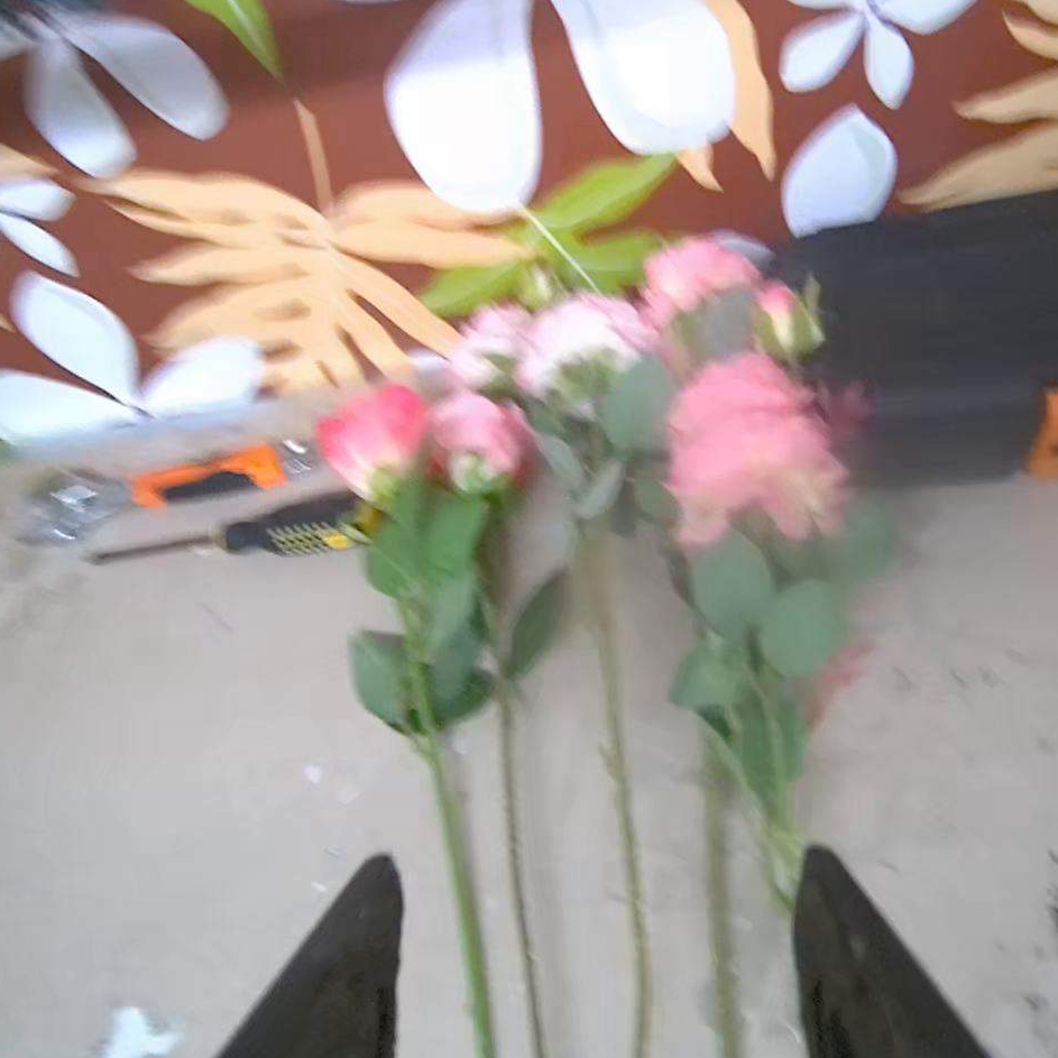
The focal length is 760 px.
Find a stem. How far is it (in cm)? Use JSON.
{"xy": [594, 540], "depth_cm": 41.0}
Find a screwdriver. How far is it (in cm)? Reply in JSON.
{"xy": [310, 526], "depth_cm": 42.1}
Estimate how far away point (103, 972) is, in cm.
32.7
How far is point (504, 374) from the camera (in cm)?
42.5
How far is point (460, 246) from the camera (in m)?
0.47
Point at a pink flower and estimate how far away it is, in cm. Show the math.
Pixel: (751, 438)
Edges: (672, 453), (831, 441)
Apparent size = √((831 - 672)² + (453 - 441)²) = 159 px
Real size ≈ 6.9 cm
Distance from the camera = focal length · real size / apparent size = 760 · 6.9 / 159 = 33.0 cm
